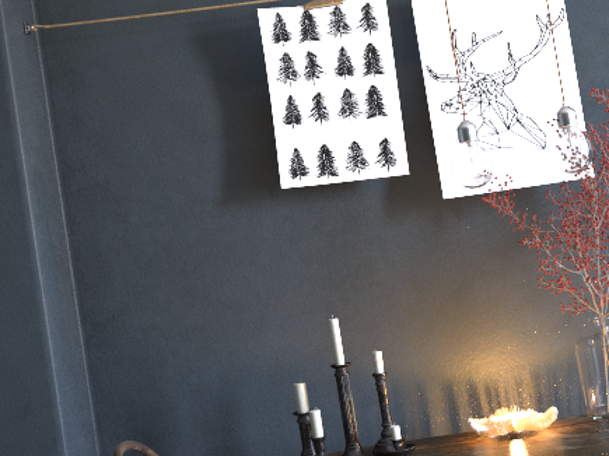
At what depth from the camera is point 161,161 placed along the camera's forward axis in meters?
3.95

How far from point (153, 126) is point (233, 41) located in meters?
0.37

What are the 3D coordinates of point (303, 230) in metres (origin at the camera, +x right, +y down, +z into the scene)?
(0.00, 0.01, 3.90)

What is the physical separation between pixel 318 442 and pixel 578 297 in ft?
3.11

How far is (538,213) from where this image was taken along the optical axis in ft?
12.5

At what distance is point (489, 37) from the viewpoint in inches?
147

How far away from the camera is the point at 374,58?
3778 mm

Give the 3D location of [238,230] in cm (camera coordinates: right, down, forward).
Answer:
(-21, 1, 392)

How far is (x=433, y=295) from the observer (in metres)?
3.86

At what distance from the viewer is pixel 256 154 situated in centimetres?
391

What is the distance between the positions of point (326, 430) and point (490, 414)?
542 millimetres

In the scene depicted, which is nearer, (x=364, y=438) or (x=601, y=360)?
(x=601, y=360)

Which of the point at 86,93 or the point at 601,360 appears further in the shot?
the point at 86,93

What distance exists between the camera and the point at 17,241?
3.69m

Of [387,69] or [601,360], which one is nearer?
[601,360]

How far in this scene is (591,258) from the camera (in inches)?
150

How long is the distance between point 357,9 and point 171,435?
4.77 ft

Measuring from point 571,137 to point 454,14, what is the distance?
2.53 feet

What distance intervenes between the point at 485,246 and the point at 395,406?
568mm

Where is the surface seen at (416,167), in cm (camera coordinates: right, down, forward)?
(35, -19, 386)

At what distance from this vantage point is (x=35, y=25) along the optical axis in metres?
3.87
